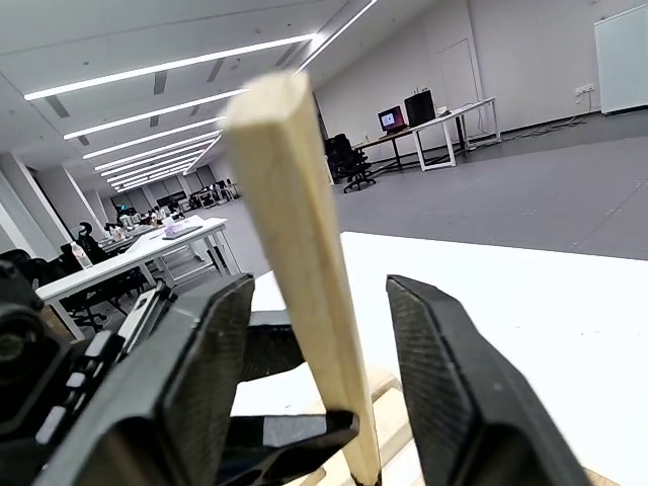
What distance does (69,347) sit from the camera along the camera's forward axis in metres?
0.120

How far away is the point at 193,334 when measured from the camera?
0.207ft

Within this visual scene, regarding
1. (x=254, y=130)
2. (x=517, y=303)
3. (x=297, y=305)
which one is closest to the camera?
(x=254, y=130)

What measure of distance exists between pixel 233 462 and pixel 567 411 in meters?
0.248

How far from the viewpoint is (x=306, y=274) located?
8.0cm

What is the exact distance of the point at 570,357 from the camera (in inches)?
10.43

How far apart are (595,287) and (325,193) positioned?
1.283ft

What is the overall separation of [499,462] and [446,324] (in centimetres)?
2.6

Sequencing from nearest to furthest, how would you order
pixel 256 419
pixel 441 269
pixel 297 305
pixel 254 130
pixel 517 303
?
pixel 254 130 → pixel 297 305 → pixel 256 419 → pixel 517 303 → pixel 441 269

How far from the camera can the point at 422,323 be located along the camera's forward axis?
0.072 metres

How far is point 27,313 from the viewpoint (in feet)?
0.359

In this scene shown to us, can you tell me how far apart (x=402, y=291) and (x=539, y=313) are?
323 mm

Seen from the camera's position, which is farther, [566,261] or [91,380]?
[566,261]

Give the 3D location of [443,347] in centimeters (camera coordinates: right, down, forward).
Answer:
(2.5, 1.8, 6.3)

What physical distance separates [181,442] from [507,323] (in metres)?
0.353

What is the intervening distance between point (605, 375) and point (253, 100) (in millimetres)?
321

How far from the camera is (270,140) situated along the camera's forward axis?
2.47 inches

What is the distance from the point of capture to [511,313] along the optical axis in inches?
13.38

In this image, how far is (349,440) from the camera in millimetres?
114

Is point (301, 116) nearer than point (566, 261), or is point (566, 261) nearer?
point (301, 116)

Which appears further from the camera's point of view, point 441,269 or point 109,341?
point 441,269

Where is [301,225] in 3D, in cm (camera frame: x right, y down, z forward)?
(-0.5, -0.8, 7.3)

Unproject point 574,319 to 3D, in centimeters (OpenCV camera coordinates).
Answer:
(24.8, 5.8, 30.1)
